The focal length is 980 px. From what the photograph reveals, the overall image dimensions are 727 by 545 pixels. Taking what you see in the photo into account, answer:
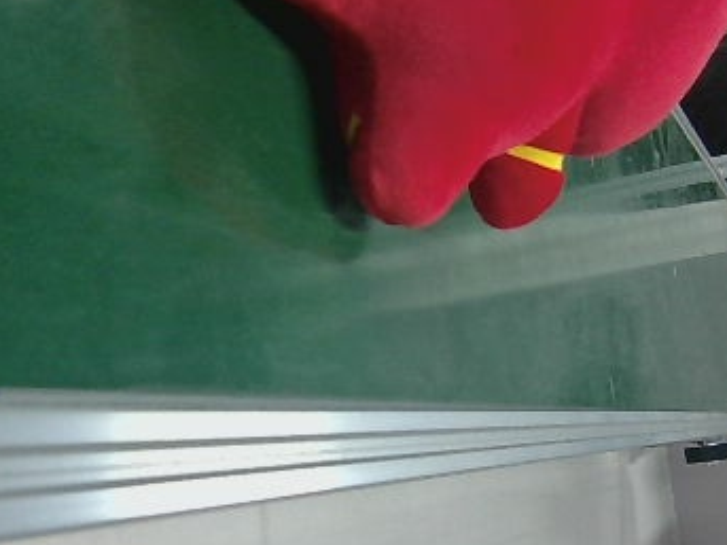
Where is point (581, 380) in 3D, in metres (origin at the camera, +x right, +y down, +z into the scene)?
(0.096, 0.048, 0.424)

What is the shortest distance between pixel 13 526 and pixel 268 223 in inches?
3.43

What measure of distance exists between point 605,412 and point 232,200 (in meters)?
0.303

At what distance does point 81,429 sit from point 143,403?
1.3cm

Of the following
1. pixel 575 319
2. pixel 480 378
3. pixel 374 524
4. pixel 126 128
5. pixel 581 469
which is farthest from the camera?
pixel 581 469

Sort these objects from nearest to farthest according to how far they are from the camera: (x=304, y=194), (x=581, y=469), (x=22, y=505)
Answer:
(x=22, y=505) → (x=304, y=194) → (x=581, y=469)

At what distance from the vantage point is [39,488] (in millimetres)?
148

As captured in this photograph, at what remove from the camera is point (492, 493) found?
852 mm

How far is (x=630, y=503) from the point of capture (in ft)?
4.218

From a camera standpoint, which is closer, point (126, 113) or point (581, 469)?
point (126, 113)

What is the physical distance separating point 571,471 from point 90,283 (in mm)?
978

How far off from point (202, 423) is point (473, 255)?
160mm

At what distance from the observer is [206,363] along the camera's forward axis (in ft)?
0.600

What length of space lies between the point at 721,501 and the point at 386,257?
4.707 feet

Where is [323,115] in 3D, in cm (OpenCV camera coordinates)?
(-0.9, -3.7, 23.9)

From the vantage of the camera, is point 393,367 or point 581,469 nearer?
point 393,367

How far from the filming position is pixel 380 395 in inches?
9.66

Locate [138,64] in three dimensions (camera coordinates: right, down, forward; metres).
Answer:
(-0.040, -0.037, 0.180)

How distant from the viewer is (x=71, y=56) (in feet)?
0.538

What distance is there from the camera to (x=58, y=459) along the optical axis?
0.152 meters

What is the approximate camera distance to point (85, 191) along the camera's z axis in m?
0.161

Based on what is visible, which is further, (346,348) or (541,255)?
(541,255)

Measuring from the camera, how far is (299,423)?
0.210 metres
